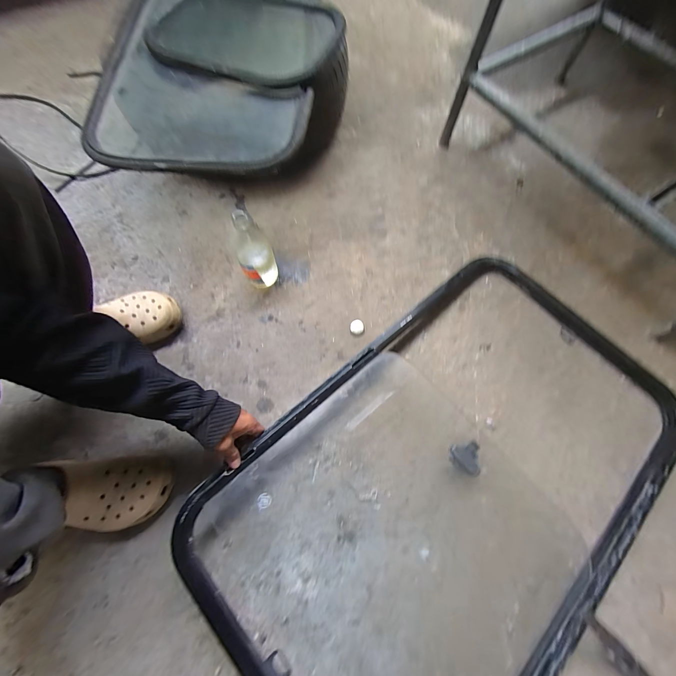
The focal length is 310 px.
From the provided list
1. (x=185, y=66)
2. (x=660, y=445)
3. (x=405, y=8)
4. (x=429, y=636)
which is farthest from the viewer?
(x=405, y=8)

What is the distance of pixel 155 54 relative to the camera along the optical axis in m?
0.650

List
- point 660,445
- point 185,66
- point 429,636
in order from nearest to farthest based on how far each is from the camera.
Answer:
1. point 429,636
2. point 660,445
3. point 185,66

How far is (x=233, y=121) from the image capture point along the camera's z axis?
1.971 ft

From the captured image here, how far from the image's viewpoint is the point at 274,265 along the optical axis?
0.643m

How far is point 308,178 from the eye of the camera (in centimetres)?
76.7

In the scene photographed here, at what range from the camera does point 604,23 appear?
817 mm

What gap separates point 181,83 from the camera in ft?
2.095

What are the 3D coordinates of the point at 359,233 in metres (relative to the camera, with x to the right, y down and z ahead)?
(0.050, -0.239, 0.697)

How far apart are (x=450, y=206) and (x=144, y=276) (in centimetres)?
71.1

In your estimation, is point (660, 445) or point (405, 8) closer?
point (660, 445)

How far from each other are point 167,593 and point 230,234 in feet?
2.206

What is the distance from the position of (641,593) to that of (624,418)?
265 millimetres

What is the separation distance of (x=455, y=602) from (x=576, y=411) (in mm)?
383

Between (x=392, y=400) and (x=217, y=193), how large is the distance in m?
0.645

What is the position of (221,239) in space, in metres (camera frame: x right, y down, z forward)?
(-0.268, -0.226, 0.703)

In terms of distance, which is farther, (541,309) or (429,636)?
(541,309)

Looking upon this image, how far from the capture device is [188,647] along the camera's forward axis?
44.4cm

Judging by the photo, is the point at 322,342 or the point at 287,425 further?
the point at 322,342

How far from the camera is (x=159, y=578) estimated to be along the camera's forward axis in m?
0.471

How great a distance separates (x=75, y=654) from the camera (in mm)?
443

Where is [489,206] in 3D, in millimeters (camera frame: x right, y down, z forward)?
(361, -313, 731)

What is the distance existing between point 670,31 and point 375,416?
131.4 cm
